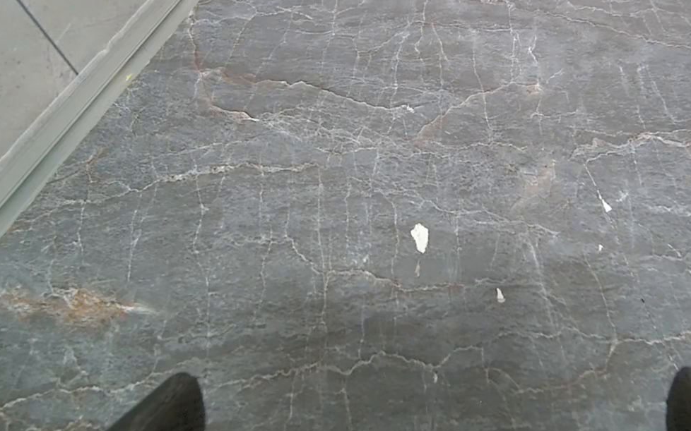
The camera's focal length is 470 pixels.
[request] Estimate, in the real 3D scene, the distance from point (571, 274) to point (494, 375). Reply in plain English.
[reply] The 3D distance between point (571, 274) and point (494, 375) comes to 0.042 metres.
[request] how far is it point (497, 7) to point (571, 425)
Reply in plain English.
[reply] A string stretched from point (497, 7) to point (571, 425) would measure 0.177 metres.
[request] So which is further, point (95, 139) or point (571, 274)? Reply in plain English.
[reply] Between point (95, 139) and point (571, 274), the object deeper in the scene is point (95, 139).
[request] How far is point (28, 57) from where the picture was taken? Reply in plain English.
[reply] In camera coordinates, point (28, 57) has a depth of 0.284 metres.
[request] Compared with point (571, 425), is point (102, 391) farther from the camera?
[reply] Yep
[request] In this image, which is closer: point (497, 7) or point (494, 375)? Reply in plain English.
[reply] Between point (497, 7) and point (494, 375), the lens is nearest to point (494, 375).
